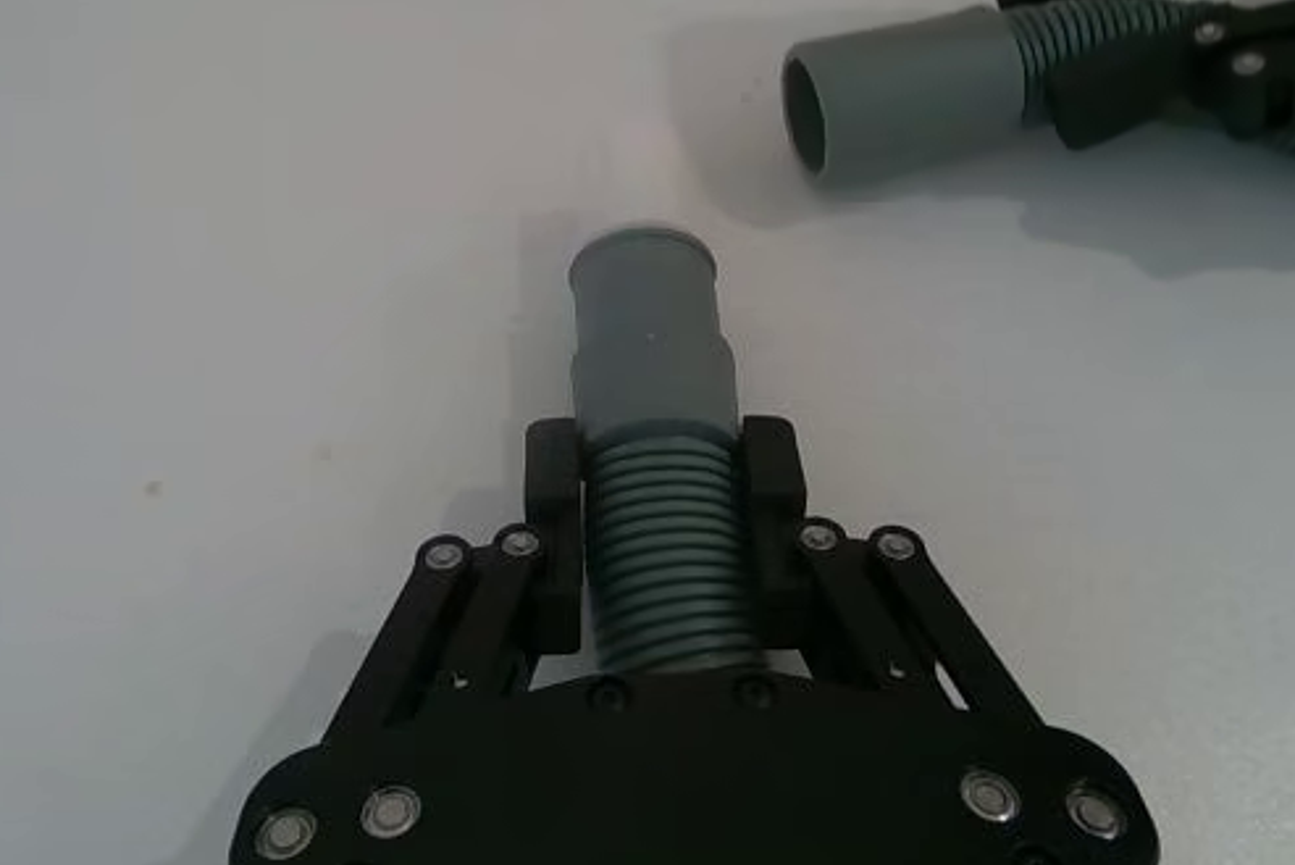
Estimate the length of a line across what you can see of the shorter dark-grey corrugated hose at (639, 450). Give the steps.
Actual size: about 2.2 cm
Edge pixels: (584, 456), (736, 442)
Apparent size = sqrt((736 - 584)^2 + (456 - 442)^2) = 153 px
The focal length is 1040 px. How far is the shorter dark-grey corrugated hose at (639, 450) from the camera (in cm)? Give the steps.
Depth = focal length * actual size / apparent size = 1040 * 2.2 / 153 = 15.0 cm
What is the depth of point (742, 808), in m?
0.093
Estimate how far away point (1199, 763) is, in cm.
13.6
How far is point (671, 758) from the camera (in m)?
0.097
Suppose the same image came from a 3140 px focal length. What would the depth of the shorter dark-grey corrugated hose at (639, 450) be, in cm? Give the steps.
Depth = focal length * actual size / apparent size = 3140 * 2.2 / 153 = 45.2 cm
